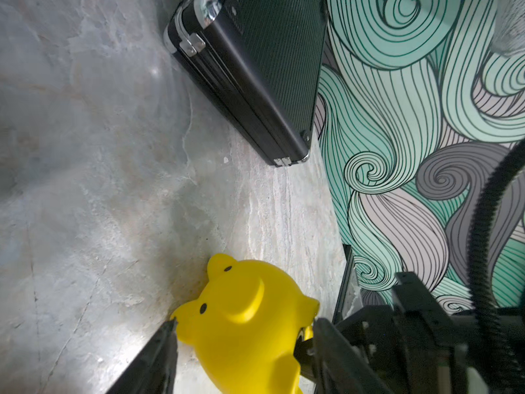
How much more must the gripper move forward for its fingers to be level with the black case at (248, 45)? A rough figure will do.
7 inches.
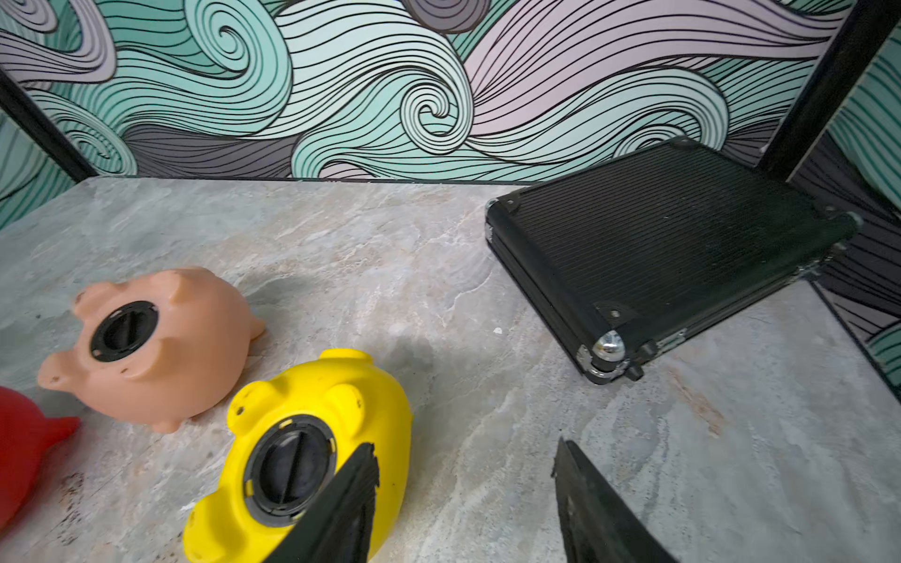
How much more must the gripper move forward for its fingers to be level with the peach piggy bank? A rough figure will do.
4 inches.
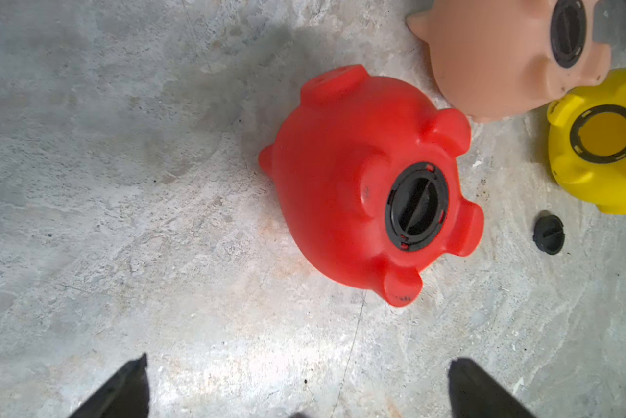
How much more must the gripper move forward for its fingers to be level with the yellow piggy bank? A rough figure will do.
8 inches.
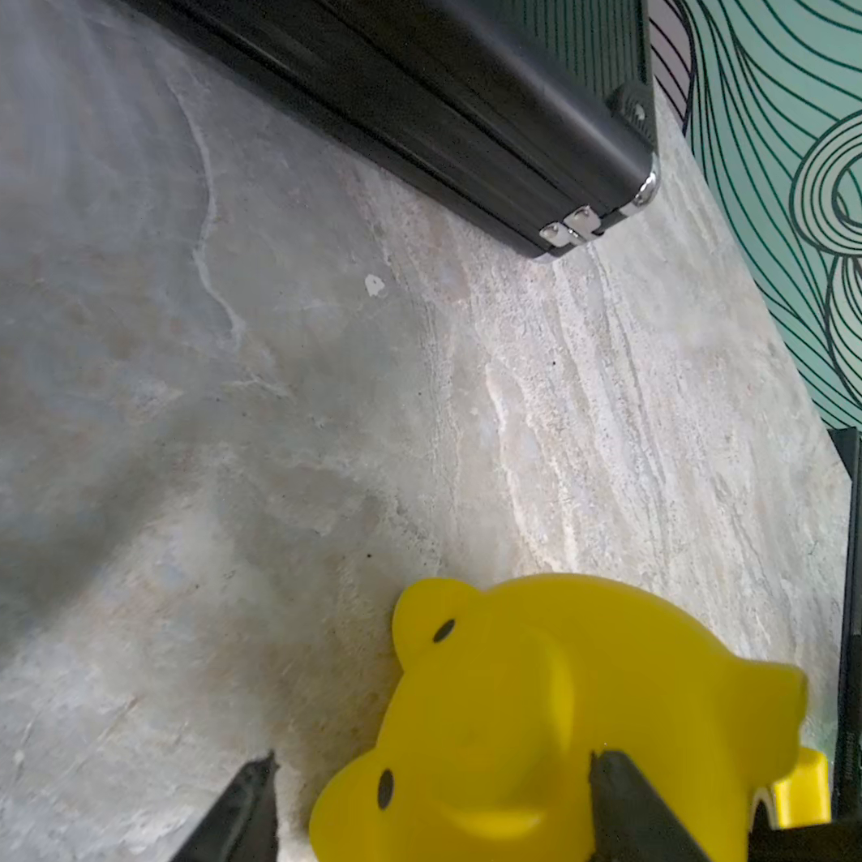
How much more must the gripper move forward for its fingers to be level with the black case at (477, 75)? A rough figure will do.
6 inches.
